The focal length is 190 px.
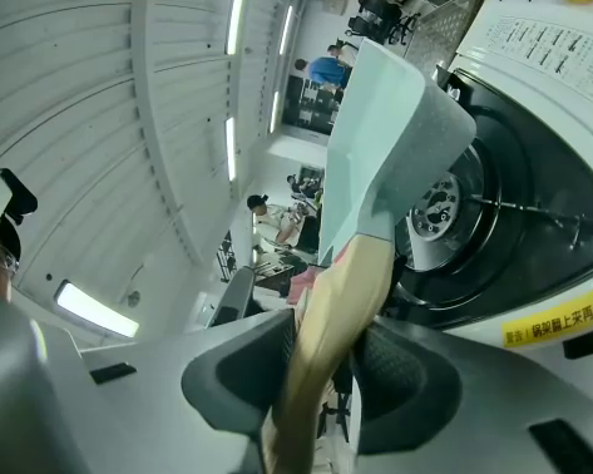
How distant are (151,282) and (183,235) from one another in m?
0.984

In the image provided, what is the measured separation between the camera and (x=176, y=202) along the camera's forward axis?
260.4cm

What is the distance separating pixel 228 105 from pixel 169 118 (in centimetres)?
174.6

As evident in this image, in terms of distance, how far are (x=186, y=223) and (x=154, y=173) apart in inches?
40.20

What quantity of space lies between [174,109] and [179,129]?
328 mm

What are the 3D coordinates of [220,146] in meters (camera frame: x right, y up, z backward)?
(-1.673, 1.896, -3.695)

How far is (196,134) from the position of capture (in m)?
2.792

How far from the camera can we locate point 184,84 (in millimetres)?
2019

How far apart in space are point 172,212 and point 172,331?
2.276 metres

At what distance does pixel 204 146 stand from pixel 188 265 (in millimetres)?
2412

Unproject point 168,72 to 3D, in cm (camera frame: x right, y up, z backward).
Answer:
(-166.1, 195.9, -164.9)

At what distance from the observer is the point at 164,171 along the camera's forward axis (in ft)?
7.098

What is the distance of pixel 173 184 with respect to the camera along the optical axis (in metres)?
2.412

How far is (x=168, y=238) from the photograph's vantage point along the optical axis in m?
2.950

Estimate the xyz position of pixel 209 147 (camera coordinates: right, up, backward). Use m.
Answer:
(-1.725, 1.703, -3.352)

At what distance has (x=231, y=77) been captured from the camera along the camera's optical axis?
2.913 metres

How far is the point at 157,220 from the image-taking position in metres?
2.564

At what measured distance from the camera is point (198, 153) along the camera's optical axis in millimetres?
3080
